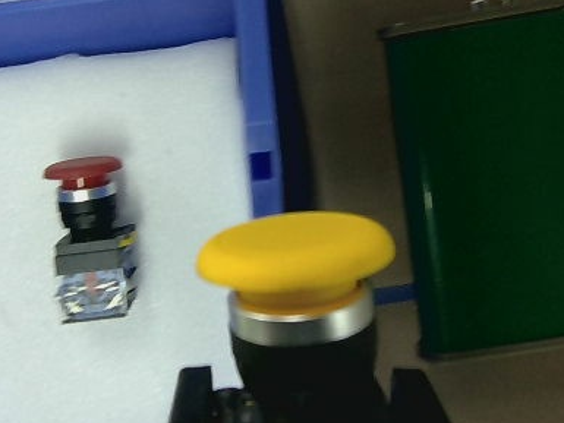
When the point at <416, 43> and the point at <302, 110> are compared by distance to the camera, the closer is the point at <416, 43>.
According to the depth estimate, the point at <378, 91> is 376 millimetres from the camera.
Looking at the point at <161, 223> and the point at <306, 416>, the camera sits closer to the point at <306, 416>.
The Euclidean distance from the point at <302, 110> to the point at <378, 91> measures 44 millimetres.
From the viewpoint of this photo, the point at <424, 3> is 369 millimetres away.
